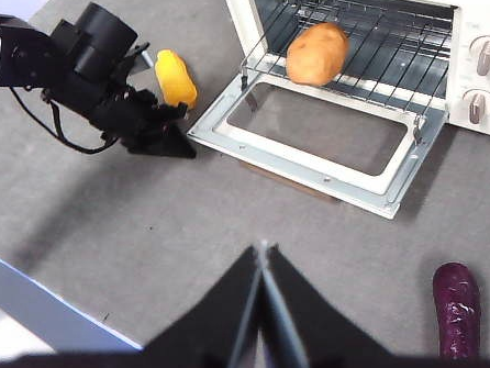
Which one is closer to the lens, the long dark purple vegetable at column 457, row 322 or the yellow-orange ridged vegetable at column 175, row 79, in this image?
the long dark purple vegetable

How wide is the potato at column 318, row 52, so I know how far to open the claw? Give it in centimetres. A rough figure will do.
about 7 cm

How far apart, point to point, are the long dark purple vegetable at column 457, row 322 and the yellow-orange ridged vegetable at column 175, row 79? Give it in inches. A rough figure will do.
about 19 in

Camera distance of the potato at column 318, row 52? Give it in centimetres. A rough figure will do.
about 58 cm

